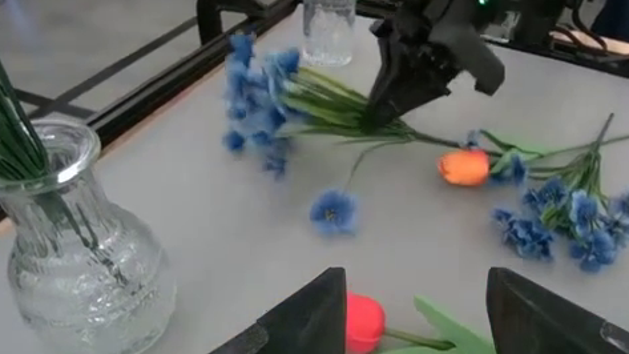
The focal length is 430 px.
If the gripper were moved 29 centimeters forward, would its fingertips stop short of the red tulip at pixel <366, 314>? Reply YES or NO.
NO

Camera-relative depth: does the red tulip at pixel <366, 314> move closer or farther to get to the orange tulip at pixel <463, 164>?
Farther

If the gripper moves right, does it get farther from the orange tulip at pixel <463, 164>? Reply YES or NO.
NO

